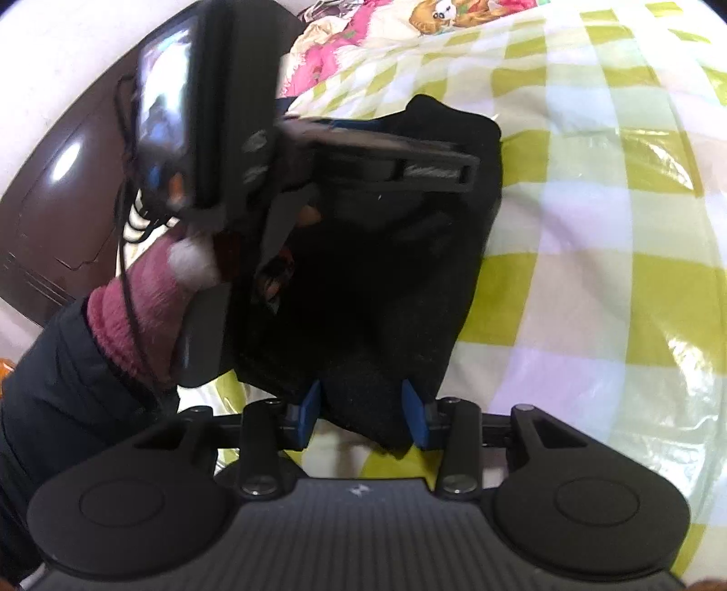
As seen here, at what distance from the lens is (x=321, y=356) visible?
191 mm

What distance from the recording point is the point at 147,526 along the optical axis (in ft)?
0.130

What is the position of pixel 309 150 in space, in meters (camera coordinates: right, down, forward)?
(-0.019, -0.058, 0.113)

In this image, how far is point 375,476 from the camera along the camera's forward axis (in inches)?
6.00

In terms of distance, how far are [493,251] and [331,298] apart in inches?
3.87

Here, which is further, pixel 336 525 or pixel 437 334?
pixel 437 334

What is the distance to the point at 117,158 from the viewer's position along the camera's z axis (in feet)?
2.414

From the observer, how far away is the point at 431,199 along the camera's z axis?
0.637 ft

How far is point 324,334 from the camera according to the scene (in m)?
0.196

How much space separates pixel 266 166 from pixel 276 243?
0.137 feet

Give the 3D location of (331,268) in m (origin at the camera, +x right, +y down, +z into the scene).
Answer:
(-0.019, -0.024, 0.208)

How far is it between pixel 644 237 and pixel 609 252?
0.077ft

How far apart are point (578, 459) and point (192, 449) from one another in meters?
0.085

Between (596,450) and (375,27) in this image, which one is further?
(375,27)

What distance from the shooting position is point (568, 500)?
0.047 metres

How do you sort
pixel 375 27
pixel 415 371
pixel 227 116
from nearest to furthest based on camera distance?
pixel 227 116 → pixel 415 371 → pixel 375 27

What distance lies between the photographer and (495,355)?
146mm
